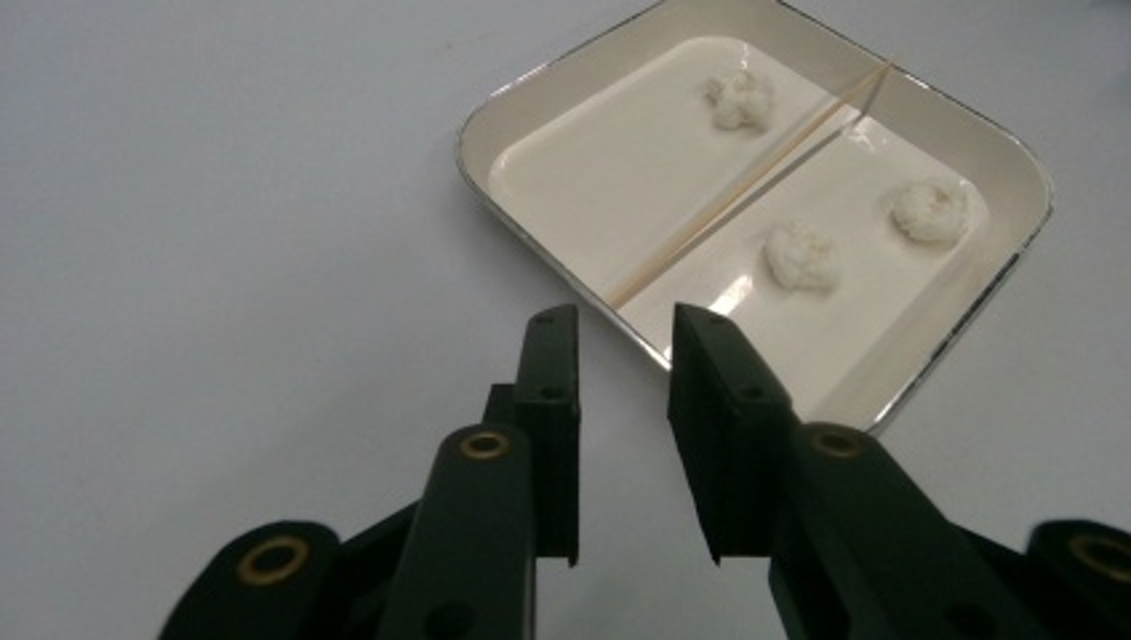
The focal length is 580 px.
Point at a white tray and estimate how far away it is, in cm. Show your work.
Location: (598, 158)
Edge pixels: (581, 45), (950, 340)
Size in the image = sqrt((950 - 581)^2 + (340 - 45)^2) = 472 px
True size ≈ 15.4 cm
Depth = focal length * true size / size in the image = 580 * 15.4 / 472 = 18.9 cm
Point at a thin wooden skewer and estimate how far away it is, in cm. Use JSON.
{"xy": [708, 220], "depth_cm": 19.0}
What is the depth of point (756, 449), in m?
0.073
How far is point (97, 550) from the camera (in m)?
0.136
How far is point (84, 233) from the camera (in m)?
0.181
